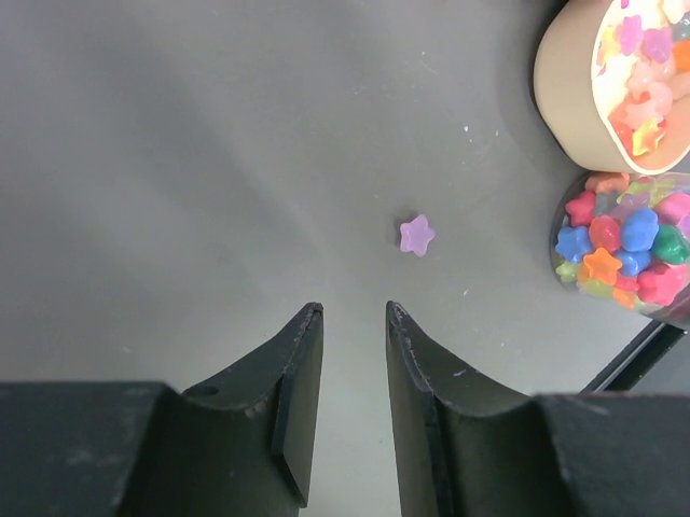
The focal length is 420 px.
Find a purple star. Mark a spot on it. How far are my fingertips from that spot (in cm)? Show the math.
Where the fingertips would meet: pixel (353, 313), depth ≈ 14.9 cm
Purple star: pixel (416, 235), depth ≈ 22.2 cm
Ahead = object depth - fingertip depth = 22.2 - 14.9 = 7.3 cm
Right of the fingertips ≈ 3.4 cm
Down from the fingertips ≈ -3.2 cm
Total distance = √(ahead² + right² + down²) = √(7.3² + 3.4² + (-3.2)²) = 8.7 cm
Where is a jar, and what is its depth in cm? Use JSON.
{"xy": [629, 250], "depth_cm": 22.8}
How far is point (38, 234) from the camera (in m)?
0.160
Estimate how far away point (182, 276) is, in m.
0.184
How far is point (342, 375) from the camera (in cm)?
22.9
